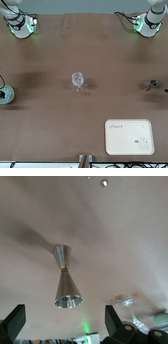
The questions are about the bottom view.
### Distance, please: fingertips to the jigger near <65, 285>. I need it in mm.
63 mm.

